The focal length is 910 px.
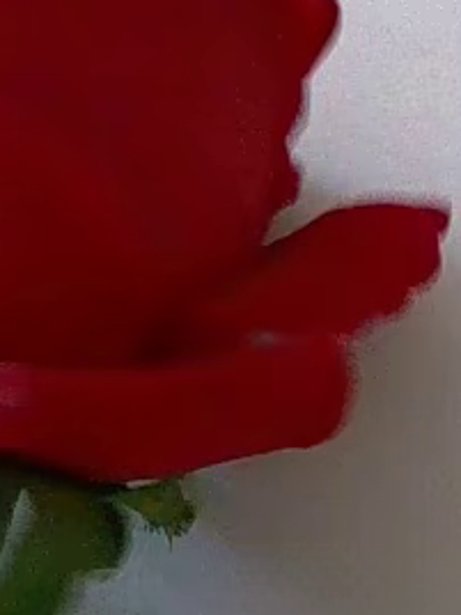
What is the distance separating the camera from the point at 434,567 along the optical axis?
4.77 inches

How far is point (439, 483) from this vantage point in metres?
0.124

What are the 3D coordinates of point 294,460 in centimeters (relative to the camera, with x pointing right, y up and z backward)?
(0.9, -2.2, -13.0)

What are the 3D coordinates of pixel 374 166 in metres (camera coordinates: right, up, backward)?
(0.022, 0.021, -0.139)

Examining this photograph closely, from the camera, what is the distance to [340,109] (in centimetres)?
14.3

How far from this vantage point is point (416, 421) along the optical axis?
5.01 inches

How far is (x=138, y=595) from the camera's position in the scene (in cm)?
12.9

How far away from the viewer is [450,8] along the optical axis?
14.4 centimetres

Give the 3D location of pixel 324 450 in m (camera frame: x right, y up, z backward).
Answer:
(0.014, -0.021, -0.129)

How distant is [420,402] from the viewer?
0.128 meters

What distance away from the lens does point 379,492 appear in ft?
0.412

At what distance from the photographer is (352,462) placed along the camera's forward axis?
0.128 m
